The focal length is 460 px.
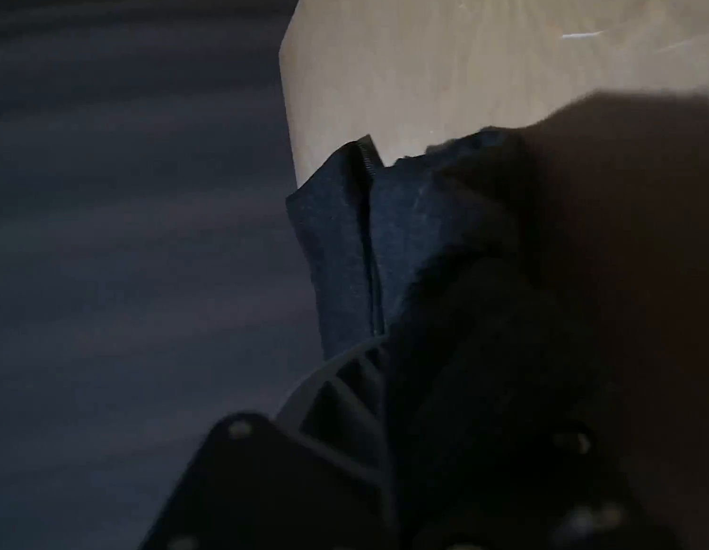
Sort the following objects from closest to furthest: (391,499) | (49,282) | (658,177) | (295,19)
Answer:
(391,499)
(658,177)
(295,19)
(49,282)

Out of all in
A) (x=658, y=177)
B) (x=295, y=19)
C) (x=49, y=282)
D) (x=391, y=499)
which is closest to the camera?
(x=391, y=499)

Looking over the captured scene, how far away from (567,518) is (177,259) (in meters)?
1.02

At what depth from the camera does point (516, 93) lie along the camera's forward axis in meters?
0.14

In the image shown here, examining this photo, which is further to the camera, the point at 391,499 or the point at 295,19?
the point at 295,19

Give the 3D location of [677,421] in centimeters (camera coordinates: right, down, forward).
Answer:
(8.4, 4.1, 11.1)

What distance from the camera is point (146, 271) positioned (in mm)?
981

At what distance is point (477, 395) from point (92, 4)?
1161 mm

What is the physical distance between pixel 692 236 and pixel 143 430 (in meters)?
1.12

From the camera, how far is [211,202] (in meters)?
1.00

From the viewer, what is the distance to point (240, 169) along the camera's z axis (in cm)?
101.0

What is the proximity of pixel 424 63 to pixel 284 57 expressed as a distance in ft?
1.12

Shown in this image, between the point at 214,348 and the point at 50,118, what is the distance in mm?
590

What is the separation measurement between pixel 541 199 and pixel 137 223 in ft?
3.19

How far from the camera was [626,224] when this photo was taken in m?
0.11

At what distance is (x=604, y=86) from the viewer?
0.11 metres

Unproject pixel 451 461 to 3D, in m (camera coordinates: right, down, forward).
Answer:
(0.015, 0.029, 0.072)

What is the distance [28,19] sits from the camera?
2.807ft

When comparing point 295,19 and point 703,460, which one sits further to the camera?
point 295,19

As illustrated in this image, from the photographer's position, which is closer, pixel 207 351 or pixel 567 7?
pixel 567 7

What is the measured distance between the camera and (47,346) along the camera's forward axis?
941mm

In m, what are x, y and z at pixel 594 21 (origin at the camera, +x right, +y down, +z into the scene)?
(0.064, -0.067, 0.107)

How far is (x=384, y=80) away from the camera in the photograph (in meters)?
0.25
